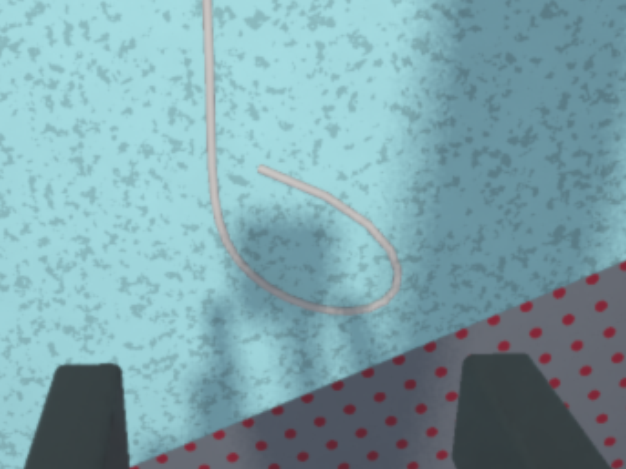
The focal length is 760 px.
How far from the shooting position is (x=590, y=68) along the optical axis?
0.375 metres

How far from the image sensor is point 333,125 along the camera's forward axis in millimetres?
365

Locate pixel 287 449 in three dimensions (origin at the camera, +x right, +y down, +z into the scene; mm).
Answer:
(-45, 365, 1299)

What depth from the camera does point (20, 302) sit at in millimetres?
374

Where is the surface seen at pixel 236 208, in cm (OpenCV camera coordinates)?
(-3.8, -1.3, 37.3)

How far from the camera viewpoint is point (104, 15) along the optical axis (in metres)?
0.326

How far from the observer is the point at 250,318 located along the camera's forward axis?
399 millimetres

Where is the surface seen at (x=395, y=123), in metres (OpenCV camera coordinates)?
(0.038, -0.053, 0.369)

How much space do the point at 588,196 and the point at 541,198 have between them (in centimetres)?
2.4

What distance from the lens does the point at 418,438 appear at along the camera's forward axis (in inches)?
52.40

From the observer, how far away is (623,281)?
126.6 cm

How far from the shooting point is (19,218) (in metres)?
0.356

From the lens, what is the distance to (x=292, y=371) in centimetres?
41.6
